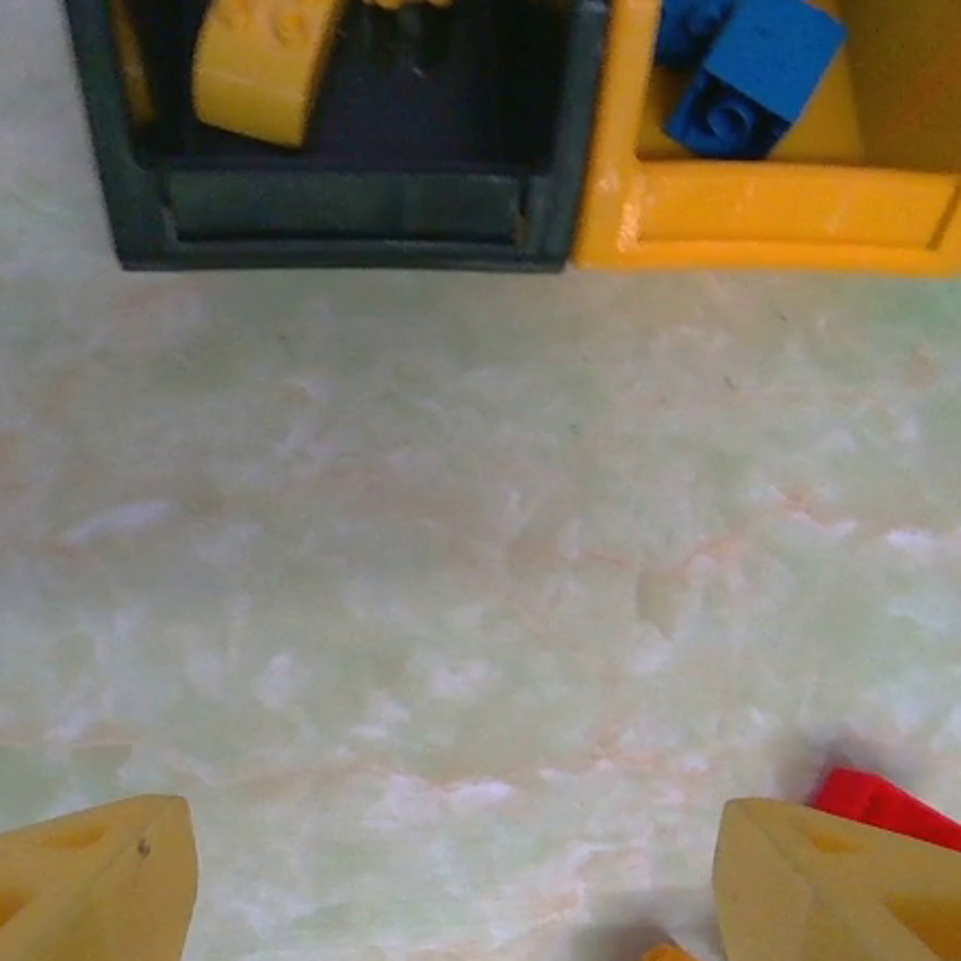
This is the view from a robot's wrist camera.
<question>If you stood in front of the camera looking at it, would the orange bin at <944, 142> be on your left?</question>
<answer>yes</answer>
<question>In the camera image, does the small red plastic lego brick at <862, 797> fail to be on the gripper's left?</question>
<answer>yes</answer>
